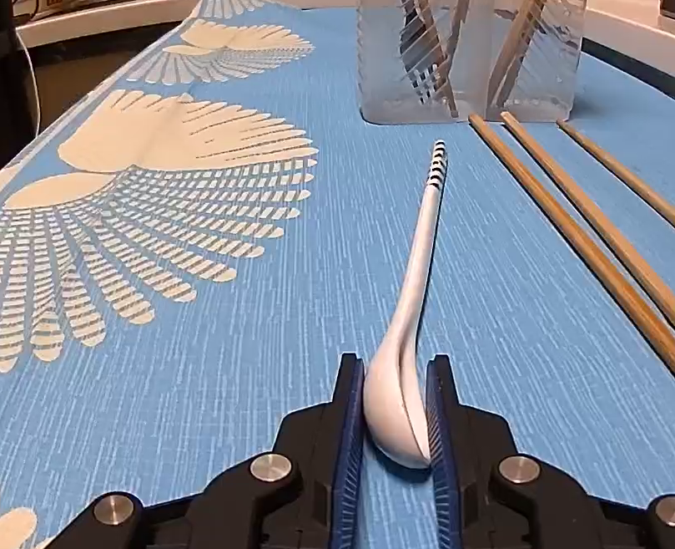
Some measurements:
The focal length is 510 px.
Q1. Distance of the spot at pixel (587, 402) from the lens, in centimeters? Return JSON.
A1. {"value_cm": 11.9}

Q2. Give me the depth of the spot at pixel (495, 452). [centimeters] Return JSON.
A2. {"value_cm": 8.4}

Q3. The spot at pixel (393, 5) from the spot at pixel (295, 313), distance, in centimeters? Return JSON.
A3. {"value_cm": 20.0}

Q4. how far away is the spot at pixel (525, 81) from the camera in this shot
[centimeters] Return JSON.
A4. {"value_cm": 28.9}

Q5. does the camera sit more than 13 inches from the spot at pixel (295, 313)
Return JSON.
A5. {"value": false}

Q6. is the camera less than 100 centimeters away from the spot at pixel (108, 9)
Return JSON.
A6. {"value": true}

